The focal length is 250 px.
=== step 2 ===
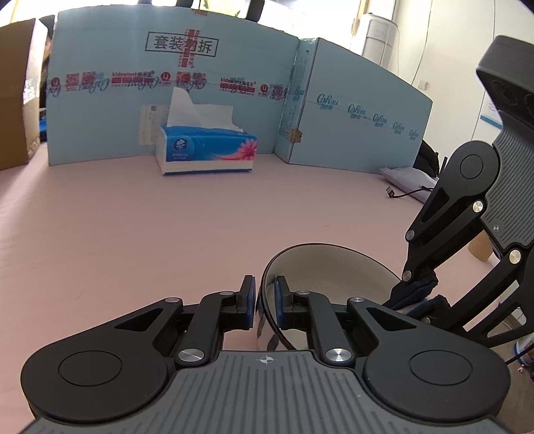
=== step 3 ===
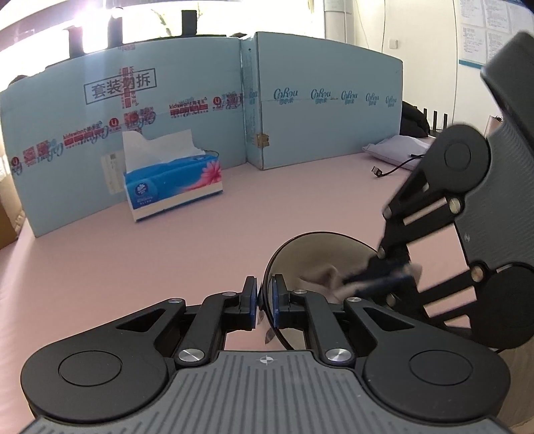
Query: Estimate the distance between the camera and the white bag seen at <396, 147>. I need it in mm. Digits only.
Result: 555
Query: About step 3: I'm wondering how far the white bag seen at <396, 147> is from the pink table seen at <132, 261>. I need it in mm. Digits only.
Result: 621
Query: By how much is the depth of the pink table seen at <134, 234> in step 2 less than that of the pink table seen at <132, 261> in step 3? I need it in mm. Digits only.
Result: 44
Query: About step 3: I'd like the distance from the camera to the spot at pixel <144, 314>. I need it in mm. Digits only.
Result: 80
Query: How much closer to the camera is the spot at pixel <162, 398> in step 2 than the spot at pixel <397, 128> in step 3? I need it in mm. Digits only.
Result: 611
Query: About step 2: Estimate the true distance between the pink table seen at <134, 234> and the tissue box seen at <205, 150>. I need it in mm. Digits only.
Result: 189
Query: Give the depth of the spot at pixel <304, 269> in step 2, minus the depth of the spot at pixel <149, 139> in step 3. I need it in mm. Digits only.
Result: -213
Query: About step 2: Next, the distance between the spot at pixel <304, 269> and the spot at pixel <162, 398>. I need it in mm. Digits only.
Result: 156
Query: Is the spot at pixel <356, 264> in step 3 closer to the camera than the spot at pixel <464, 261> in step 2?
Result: Yes
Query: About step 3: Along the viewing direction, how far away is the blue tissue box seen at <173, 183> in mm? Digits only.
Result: 359
